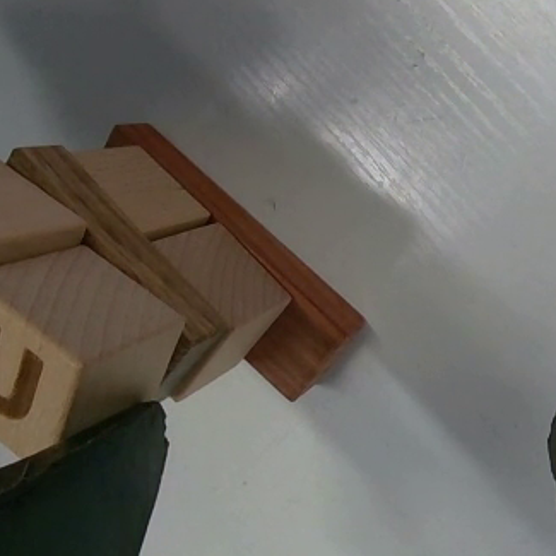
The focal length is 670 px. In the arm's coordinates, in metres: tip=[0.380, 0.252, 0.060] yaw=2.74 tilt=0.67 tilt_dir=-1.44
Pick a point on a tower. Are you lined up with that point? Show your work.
Tower: at (59, 296)
Going straight down, the gripper lands at: (423, 355)
Offset right in the picture ≈ -0.046 m
Offset up in the picture ≈ 0.032 m
Picture right, in the arm's axes = (cos(yaw), sin(yaw)) = (cos(2.74), sin(2.74)) = (-0.920, 0.391)
Picture up, in the arm's axes = (-sin(yaw), cos(yaw)) = (-0.391, -0.920)
Move = offset right × picture right + offset up × picture up = -0.046 × (-0.920, 0.391) + 0.032 × (-0.391, -0.920) = (0.030, -0.047) m
Target = tip + move = (0.380, 0.252) + (0.030, -0.047) = (0.410, 0.205) m
Distance to move = √(0.030² + (-0.047)²) = 0.056 m
Lined up (within 0.02 m)? 0.056 ≥ 0.02, so no
